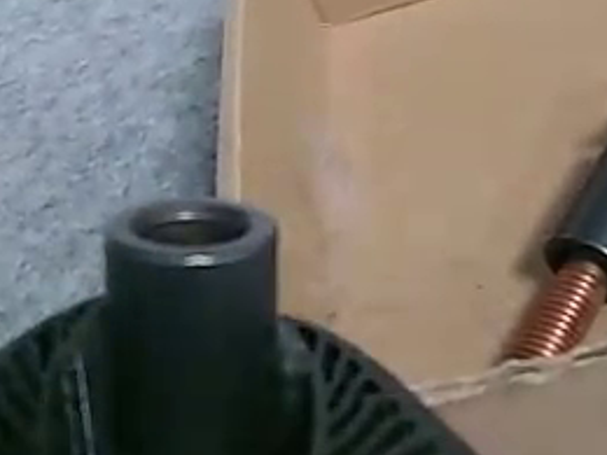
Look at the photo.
Query: How far from the camera would you say point [605, 365] is?
Result: 145 millimetres
Query: How far away does point [22, 404] sit from the point where this was shot?
Result: 107 millimetres
Query: What's farther from the viewpoint: point [426, 148] or point [59, 31]?
Result: point [59, 31]
Query: Depth of point [367, 117] from the viewer?
Result: 258 millimetres
Query: Tell me how far it is between point [54, 194] and point [59, 31].
Result: 80 millimetres
